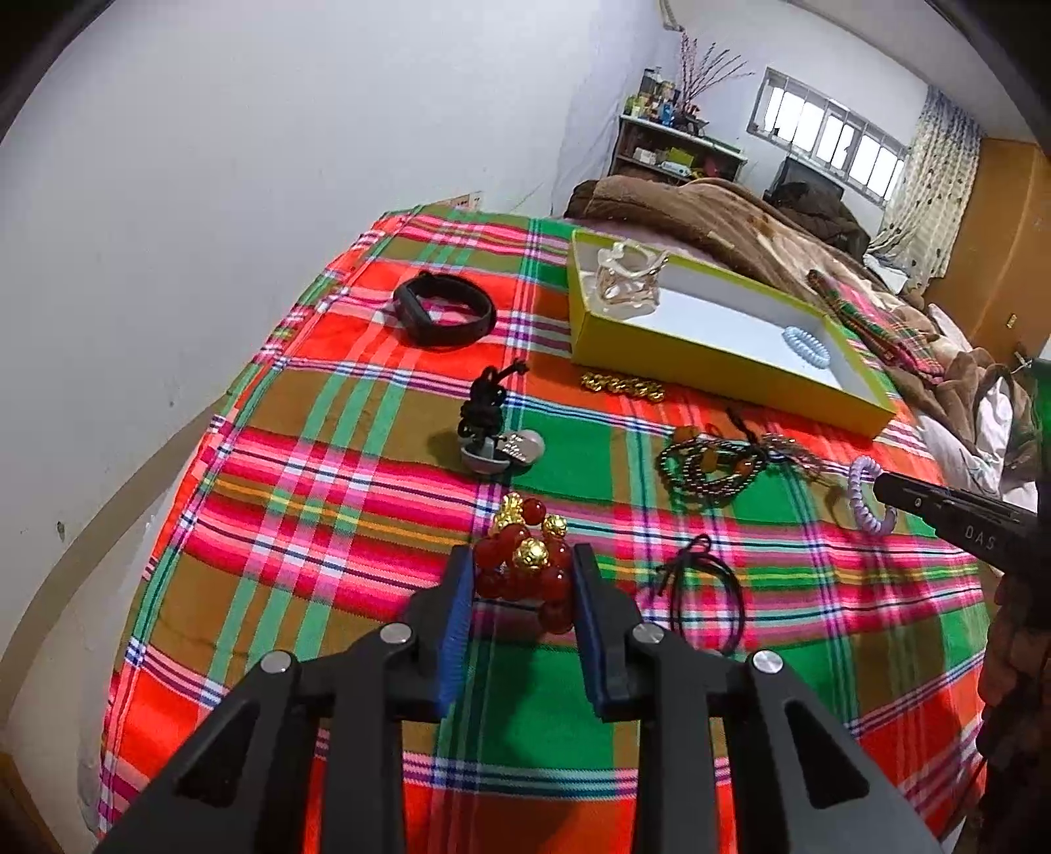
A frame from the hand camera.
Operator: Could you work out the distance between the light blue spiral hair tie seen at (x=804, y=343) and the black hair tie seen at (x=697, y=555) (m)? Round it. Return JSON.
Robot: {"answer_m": 0.30}
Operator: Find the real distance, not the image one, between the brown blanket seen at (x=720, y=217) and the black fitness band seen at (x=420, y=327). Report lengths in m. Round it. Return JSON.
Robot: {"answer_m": 0.62}
